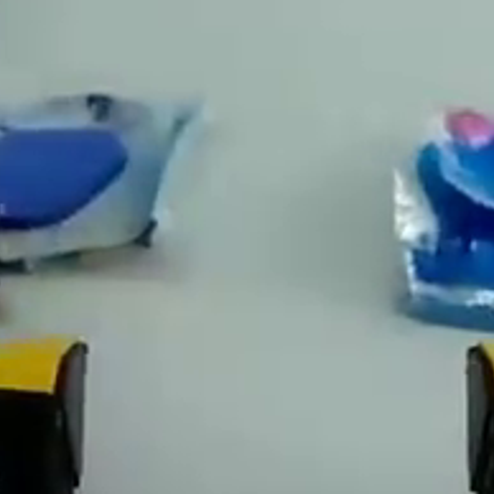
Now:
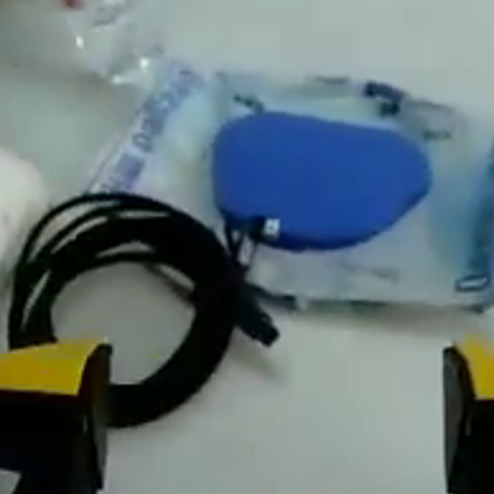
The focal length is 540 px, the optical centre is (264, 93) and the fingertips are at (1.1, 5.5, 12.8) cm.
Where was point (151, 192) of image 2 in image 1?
out of view
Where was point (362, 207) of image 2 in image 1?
[71, 187]
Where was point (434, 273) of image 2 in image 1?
[115, 224]
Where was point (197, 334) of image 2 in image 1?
out of view
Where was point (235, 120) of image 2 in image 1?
out of view
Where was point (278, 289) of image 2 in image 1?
[10, 256]
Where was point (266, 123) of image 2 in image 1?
[11, 141]
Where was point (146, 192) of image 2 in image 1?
out of view
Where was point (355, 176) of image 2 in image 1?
[68, 167]
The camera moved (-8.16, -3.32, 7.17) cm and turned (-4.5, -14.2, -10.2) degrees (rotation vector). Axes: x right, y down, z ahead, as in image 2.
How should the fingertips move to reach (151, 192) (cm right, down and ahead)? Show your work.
Same point in image 1: out of view, so can't triangulate
Depth ≈ 26.5 cm
Right of the camera ≈ -5.7 cm
Down from the camera ≈ 5.0 cm
Offset = (right, down, depth) - fingertips = (-5.7, 5.0, 26.5) - (1.1, 5.5, 12.8) = (-6.8, -0.5, 13.7) cm
Between the fingers? no
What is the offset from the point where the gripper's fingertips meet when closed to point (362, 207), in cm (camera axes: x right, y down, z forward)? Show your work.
Same point in image 1: (71, 187)
Lens distortion: too large to triangulate
Depth ≈ 22.5 cm
Right of the camera ≈ 4.2 cm
Down from the camera ≈ 4.9 cm
Offset = (right, down, depth) - fingertips = (4.2, 4.9, 22.5) - (1.1, 5.5, 12.8) = (3.1, -0.6, 9.7) cm
Between the fingers? no
